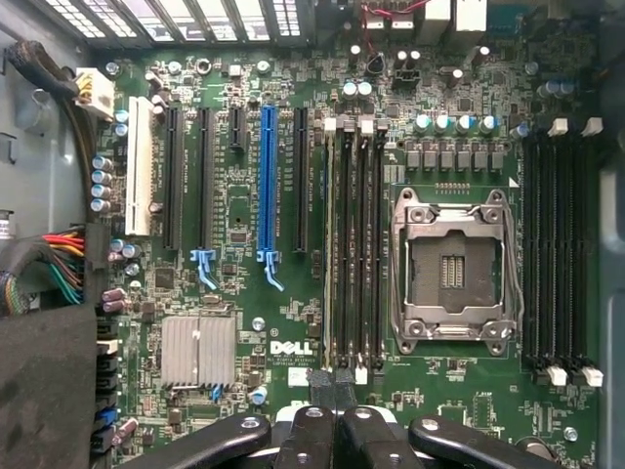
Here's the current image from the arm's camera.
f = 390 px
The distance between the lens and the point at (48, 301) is two hundred twenty-eight millimetres.
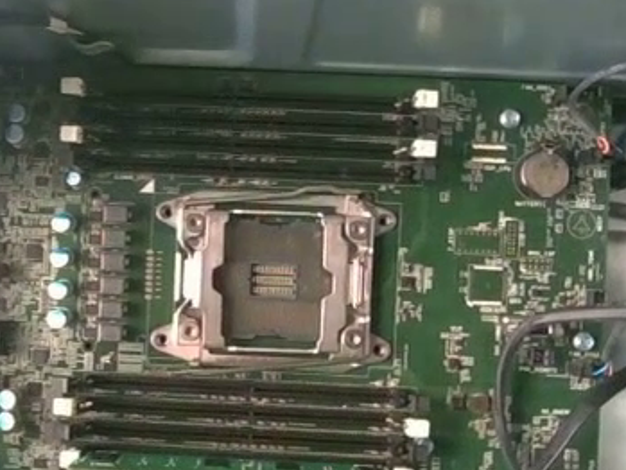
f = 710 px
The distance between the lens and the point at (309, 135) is three hundred fifteen millimetres.
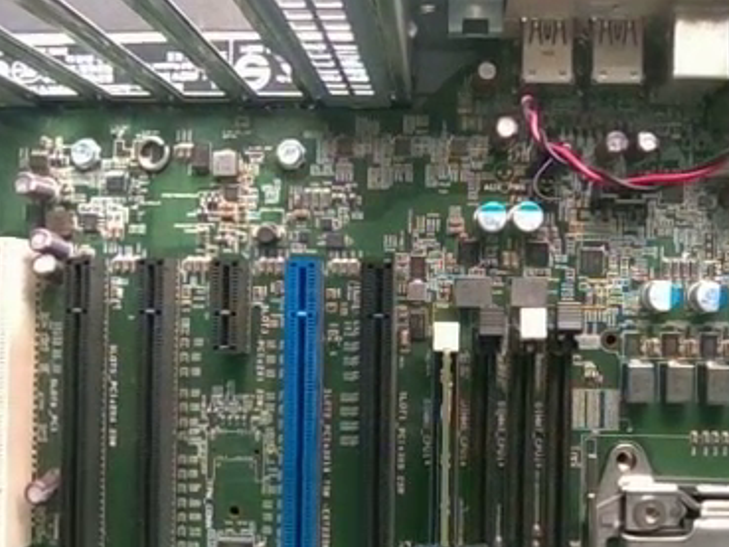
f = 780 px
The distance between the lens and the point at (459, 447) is two hundred fourteen millimetres.
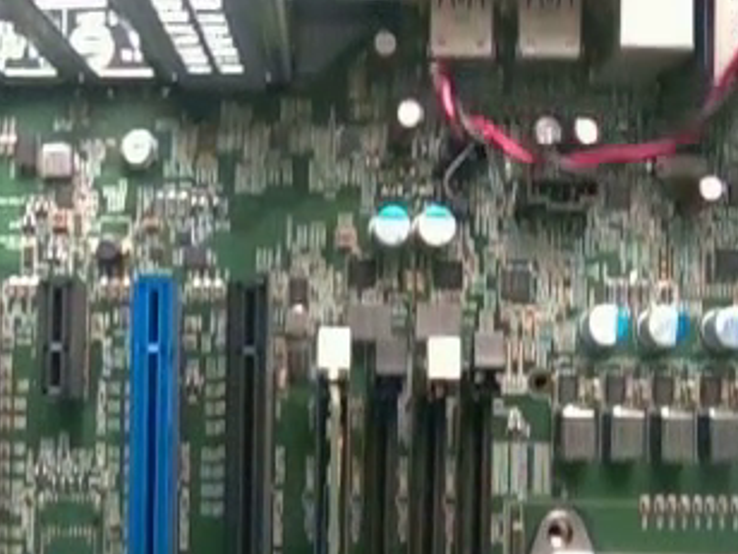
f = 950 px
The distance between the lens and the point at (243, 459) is two hundred three millimetres.
